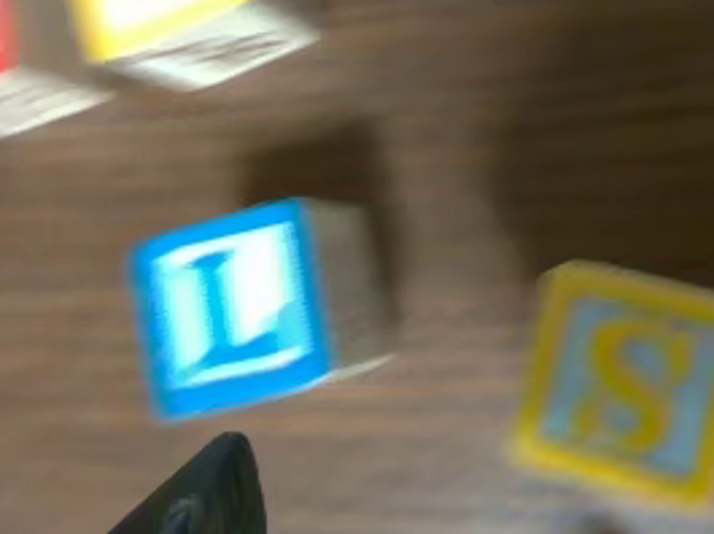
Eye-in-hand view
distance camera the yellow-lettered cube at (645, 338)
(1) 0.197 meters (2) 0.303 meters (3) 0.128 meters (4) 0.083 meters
(3)
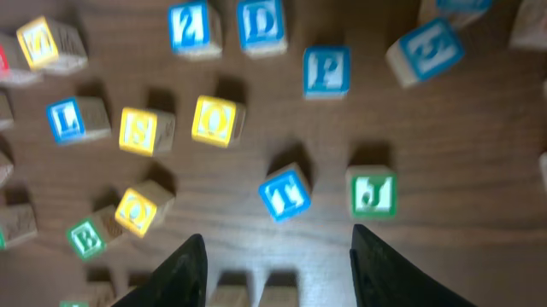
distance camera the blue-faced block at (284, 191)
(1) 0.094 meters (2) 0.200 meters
(2)
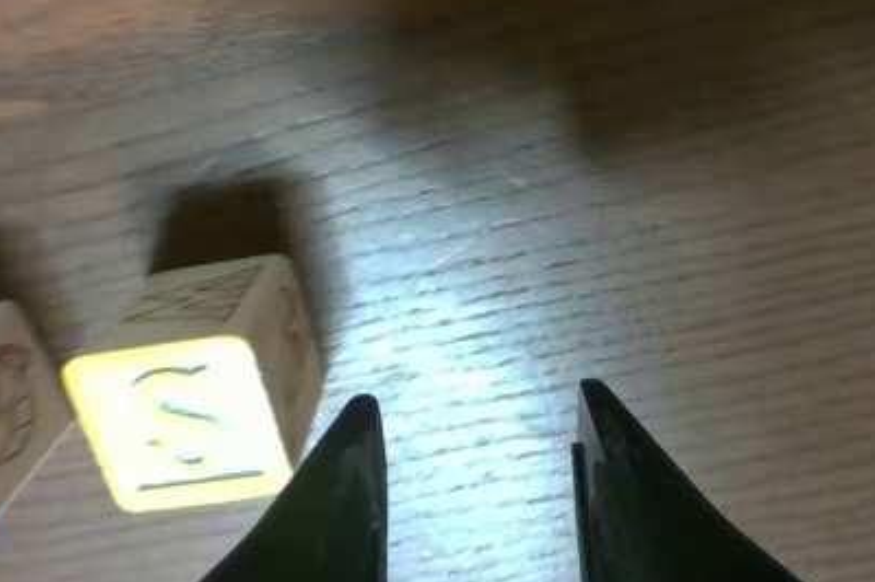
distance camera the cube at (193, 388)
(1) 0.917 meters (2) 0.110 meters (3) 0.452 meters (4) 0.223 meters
(2)
